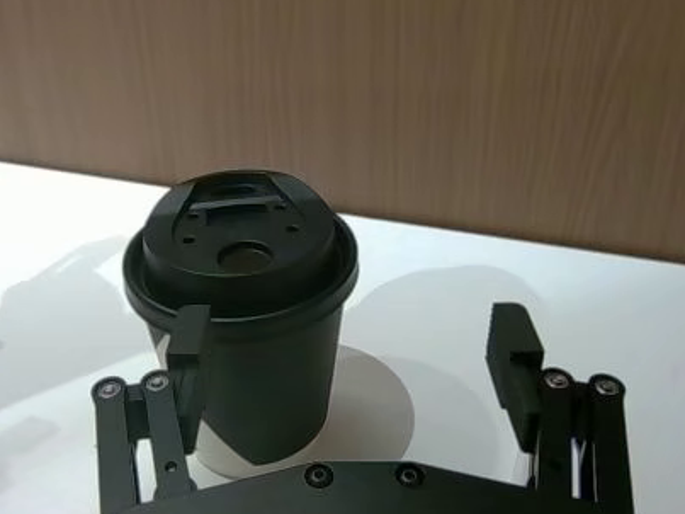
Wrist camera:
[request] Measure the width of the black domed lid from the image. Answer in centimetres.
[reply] 8.5 cm
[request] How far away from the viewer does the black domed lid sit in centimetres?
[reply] 24.7 cm
